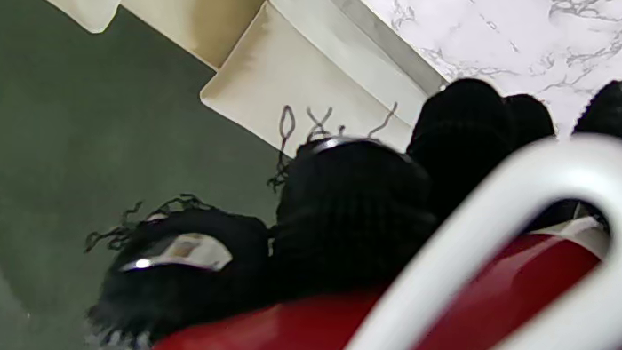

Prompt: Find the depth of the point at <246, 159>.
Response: approx. 665 mm

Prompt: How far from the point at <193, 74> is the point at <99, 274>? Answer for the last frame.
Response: approx. 252 mm

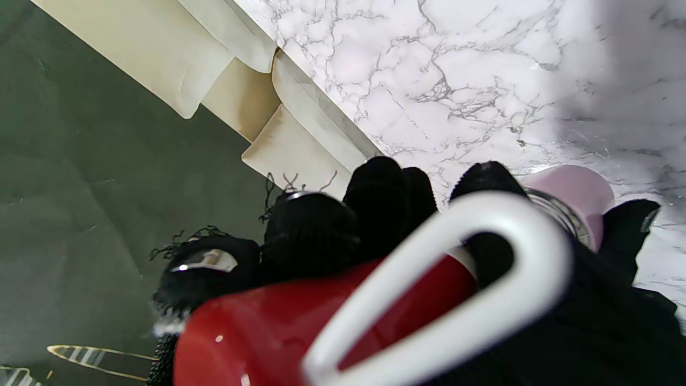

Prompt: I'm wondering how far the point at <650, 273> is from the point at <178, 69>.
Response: approx. 848 mm

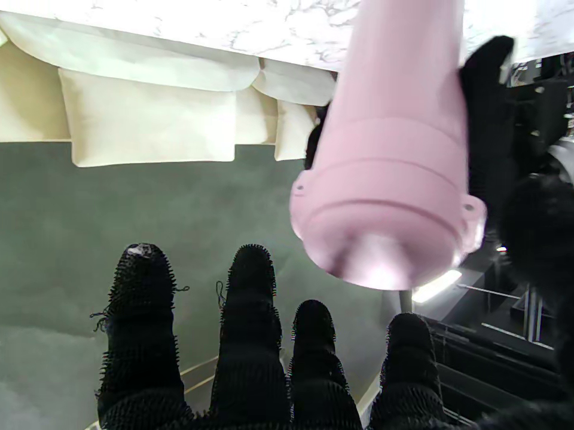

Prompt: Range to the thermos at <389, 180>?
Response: approx. 110 mm

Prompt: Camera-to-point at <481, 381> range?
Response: approx. 2746 mm

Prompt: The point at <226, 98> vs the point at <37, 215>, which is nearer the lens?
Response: the point at <37, 215>

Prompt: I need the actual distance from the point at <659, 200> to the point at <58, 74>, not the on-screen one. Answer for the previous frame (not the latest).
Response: approx. 774 mm

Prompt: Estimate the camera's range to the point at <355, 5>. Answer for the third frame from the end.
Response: approx. 633 mm

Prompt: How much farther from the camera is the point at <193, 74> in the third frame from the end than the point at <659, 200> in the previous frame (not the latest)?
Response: 282 mm

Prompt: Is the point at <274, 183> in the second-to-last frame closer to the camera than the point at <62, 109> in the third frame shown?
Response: no

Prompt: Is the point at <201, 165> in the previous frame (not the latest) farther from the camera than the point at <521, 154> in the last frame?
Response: yes

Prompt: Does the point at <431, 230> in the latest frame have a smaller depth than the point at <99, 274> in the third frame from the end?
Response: yes

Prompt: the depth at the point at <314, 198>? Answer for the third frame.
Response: approx. 127 mm

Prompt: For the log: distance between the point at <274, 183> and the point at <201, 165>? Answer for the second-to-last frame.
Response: approx. 160 mm

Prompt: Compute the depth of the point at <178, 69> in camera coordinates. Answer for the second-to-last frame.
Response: approx. 499 mm

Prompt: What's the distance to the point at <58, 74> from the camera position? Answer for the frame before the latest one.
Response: approx. 404 mm

